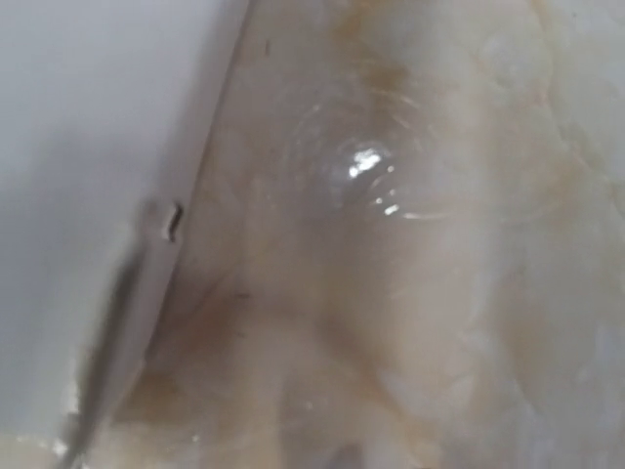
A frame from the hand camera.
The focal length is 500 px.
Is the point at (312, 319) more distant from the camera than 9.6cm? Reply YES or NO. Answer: YES.
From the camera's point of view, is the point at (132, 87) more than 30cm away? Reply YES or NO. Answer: NO.
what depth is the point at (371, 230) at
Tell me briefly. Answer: Maybe 12.8cm.
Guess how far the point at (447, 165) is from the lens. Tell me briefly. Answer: 13.0cm or so.
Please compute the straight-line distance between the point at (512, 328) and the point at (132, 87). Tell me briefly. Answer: About 12.4cm.
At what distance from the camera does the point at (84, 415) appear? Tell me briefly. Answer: Estimated at 12.1cm.
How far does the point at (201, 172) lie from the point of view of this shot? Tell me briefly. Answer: Somewhere near 12.6cm.
